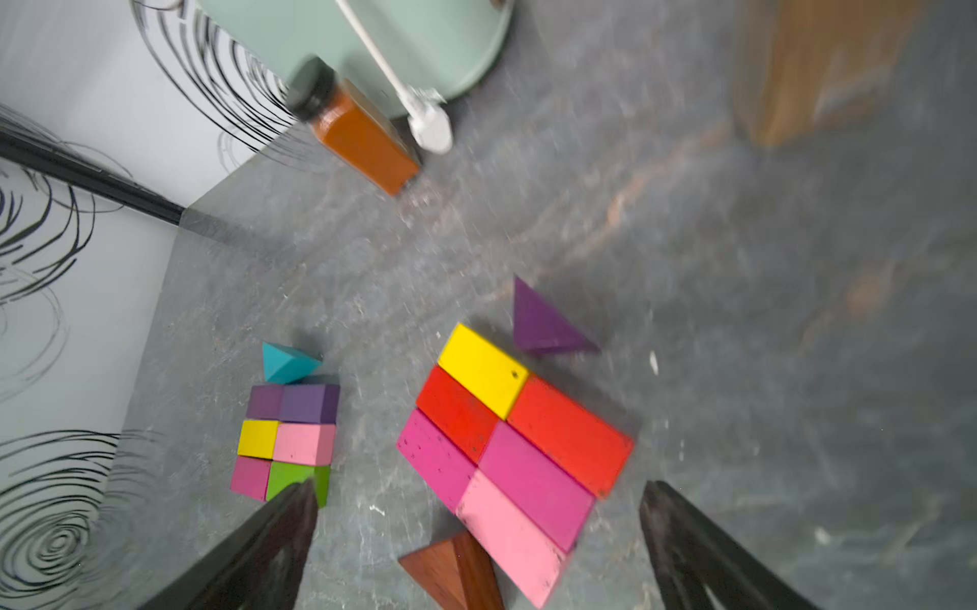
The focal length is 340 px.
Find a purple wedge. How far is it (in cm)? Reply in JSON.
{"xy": [540, 322], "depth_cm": 18.5}
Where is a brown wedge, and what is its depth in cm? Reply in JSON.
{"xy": [454, 573], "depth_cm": 17.4}
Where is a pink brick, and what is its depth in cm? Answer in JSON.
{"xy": [513, 532], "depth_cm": 17.9}
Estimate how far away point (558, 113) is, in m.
0.251
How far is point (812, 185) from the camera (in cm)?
16.2
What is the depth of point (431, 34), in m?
0.252
